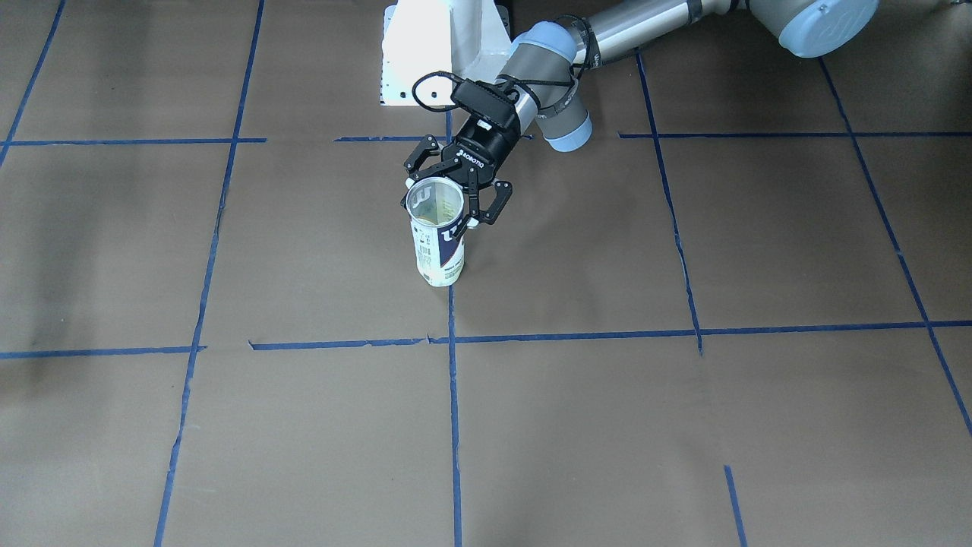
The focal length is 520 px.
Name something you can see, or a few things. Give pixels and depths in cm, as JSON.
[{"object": "clear tennis ball can", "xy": [435, 204], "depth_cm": 76.4}]
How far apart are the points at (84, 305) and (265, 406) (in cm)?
34.7
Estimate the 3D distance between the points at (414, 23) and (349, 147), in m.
0.269
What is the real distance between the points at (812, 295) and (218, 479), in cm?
97.8
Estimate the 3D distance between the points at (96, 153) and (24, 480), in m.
0.556
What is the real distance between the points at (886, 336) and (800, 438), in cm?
25.3
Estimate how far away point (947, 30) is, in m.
1.188
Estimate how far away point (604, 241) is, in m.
0.920
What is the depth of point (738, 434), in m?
0.792
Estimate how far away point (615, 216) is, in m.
0.942
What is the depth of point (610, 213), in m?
0.948
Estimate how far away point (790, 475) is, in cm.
77.3
